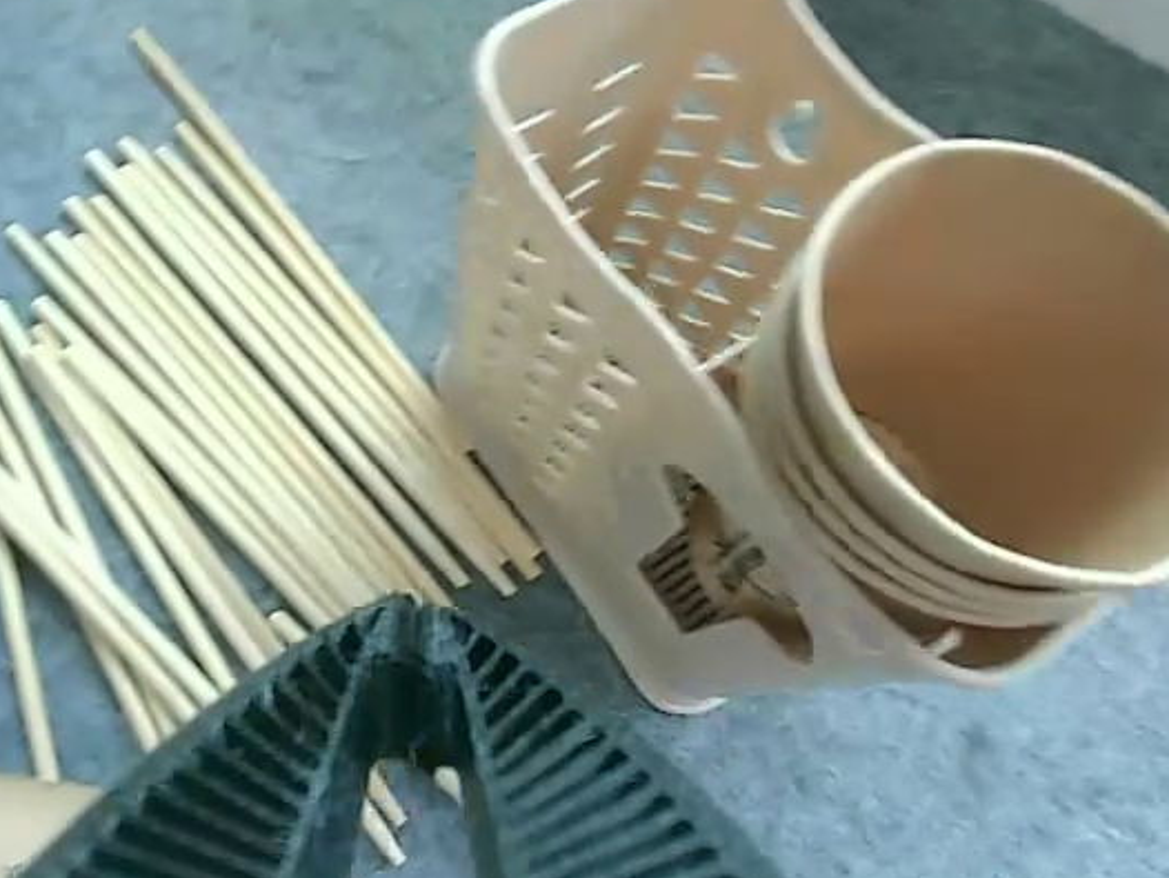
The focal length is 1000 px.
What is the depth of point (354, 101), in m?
0.364
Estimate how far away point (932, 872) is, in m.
0.303
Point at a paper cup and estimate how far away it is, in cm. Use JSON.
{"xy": [983, 318], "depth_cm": 19.1}
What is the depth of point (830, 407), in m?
0.149
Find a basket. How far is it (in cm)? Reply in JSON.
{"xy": [672, 123], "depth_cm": 25.3}
